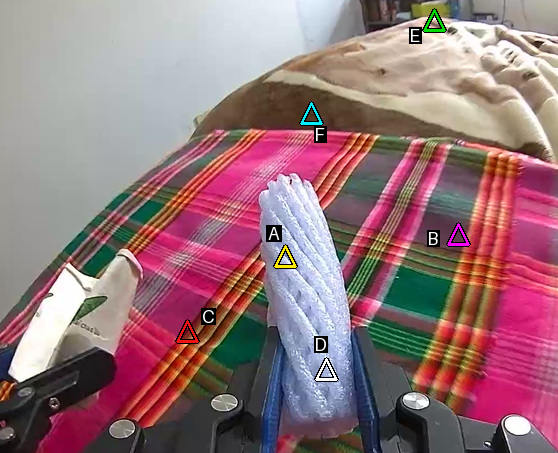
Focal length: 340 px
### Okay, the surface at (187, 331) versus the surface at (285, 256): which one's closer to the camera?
surface at (285, 256)

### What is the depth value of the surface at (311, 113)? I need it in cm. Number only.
51.9

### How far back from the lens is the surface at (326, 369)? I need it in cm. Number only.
9.3

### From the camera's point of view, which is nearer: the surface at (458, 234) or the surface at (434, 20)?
surface at (458, 234)

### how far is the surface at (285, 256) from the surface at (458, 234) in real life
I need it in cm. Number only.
14.1

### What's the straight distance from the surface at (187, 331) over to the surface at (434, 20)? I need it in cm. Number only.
152.1

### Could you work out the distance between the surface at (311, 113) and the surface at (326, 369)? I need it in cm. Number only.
48.2

